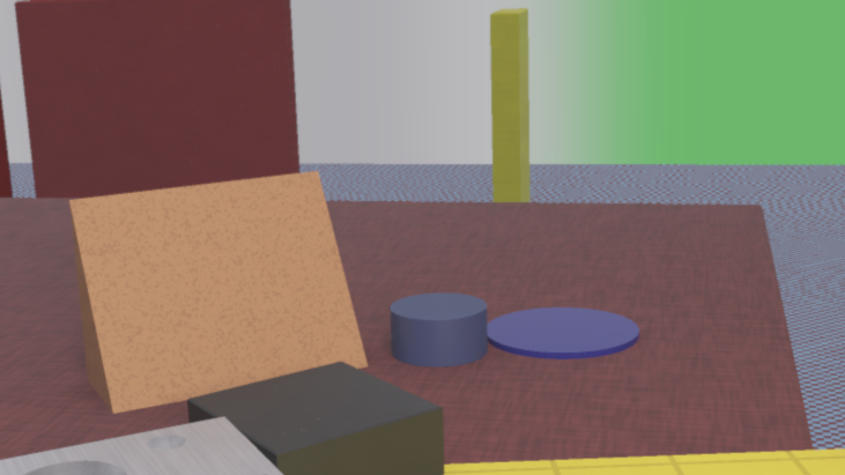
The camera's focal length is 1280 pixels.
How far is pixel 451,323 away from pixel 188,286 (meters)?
0.150

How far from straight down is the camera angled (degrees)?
77

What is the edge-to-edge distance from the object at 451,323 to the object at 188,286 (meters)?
0.019

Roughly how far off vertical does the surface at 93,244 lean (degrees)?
31

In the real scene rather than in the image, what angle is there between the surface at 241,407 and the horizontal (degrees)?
0

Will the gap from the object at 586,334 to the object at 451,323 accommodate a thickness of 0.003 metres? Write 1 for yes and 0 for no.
1

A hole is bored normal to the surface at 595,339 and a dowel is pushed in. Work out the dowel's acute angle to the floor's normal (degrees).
0

